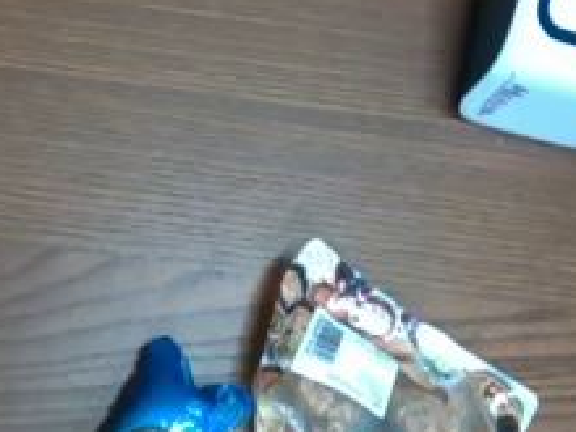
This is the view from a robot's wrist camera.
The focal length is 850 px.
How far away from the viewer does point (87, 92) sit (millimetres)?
437

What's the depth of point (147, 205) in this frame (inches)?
17

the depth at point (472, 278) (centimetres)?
47

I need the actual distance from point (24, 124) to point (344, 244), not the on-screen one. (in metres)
0.18

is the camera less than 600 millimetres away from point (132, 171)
Yes.

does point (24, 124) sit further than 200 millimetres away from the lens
Yes.

